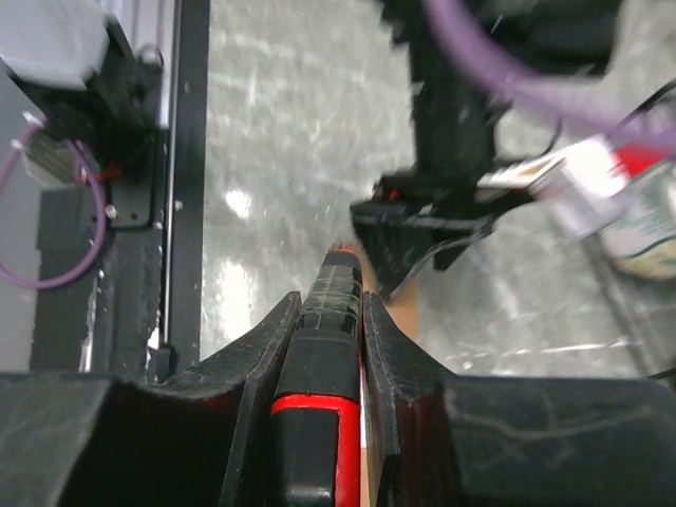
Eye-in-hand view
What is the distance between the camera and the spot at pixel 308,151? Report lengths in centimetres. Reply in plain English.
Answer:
Approximately 45.3 cm.
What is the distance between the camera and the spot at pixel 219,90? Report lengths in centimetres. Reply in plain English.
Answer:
Approximately 47.2 cm.
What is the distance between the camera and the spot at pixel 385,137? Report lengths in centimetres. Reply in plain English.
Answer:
Approximately 46.0 cm.
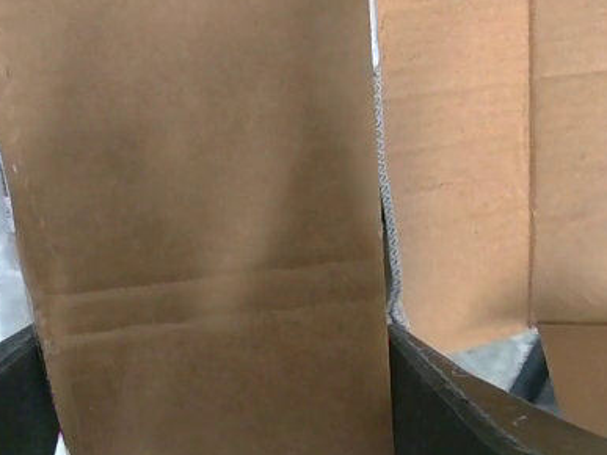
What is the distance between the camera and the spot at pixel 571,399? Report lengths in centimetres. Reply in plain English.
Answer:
Approximately 19.5 cm.
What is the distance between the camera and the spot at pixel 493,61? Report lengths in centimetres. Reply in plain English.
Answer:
Approximately 20.0 cm.
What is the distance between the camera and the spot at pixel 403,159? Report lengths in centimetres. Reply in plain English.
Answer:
Approximately 20.1 cm.
